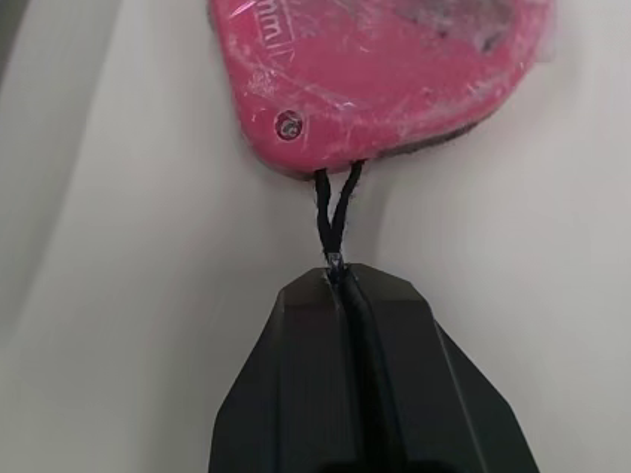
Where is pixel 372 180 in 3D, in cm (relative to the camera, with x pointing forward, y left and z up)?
(10.8, -1.0, 1.0)

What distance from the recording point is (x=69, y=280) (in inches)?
4.12

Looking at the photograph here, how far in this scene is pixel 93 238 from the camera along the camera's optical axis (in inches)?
4.17

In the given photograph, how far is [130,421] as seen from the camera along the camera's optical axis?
4.00 inches

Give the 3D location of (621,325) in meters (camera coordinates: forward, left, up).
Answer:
(0.107, -0.054, -0.016)

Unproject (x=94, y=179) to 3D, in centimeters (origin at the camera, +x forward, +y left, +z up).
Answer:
(10.7, 4.1, 1.1)

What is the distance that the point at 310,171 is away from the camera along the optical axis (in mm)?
103

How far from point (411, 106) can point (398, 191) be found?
0.061ft

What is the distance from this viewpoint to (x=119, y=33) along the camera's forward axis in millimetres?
111

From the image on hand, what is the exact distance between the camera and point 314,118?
0.310 ft

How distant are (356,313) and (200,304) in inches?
1.39

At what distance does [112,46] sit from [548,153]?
85 millimetres

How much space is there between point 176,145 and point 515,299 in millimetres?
68

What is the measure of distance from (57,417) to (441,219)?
0.077 metres

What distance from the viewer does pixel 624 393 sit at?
0.105 metres

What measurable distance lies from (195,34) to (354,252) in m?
0.051

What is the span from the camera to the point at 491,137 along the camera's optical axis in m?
0.110

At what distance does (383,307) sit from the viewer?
7.7 cm
